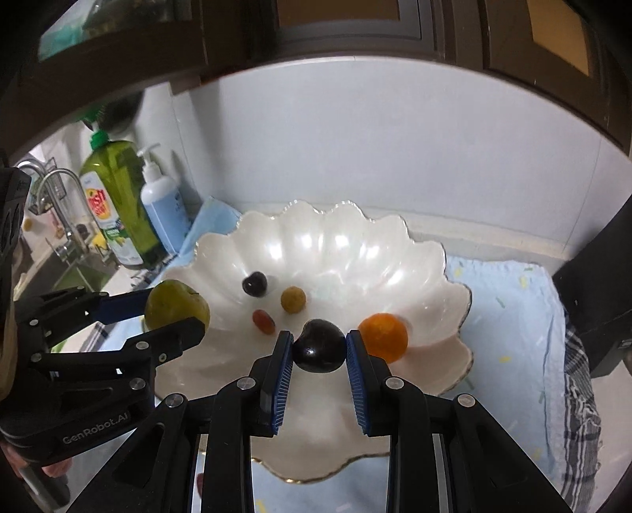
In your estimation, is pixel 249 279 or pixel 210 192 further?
pixel 210 192

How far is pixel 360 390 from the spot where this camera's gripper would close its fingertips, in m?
0.051

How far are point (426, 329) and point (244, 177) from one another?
11.33 inches

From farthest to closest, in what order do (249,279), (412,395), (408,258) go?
(249,279)
(408,258)
(412,395)

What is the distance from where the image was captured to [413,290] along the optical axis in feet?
0.738

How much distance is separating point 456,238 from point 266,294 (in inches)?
9.59

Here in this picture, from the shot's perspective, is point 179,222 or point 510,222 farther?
point 179,222

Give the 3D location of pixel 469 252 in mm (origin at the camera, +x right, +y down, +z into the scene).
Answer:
(198, -26, 278)

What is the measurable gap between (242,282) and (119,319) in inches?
5.87

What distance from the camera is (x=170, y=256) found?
34.1cm

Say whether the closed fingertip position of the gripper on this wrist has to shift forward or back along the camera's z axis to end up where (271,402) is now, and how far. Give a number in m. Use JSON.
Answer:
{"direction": "back", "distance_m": 0.057}

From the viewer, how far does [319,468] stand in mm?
99

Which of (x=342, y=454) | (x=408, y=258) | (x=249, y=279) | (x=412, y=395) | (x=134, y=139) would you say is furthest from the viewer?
(x=134, y=139)

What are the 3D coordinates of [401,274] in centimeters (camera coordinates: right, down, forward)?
(8.4, 0.3, 24.1)

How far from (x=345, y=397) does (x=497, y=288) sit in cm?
21.9

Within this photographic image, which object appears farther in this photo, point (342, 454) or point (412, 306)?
point (412, 306)

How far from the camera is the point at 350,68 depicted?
0.593 ft

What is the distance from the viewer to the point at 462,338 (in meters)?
0.209

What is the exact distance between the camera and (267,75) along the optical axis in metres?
0.201

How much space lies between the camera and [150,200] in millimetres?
275

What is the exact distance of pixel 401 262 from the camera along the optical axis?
245 mm

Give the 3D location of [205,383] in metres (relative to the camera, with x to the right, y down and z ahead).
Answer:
(-0.097, 0.095, 0.175)

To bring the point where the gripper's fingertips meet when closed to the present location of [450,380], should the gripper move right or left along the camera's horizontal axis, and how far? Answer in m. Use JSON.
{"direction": "right", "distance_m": 0.083}

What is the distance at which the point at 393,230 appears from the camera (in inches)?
10.06

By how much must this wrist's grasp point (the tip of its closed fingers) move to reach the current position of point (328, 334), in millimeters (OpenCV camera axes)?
(3, -6, -14)

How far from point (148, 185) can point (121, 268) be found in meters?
0.200

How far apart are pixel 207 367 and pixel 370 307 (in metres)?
0.170
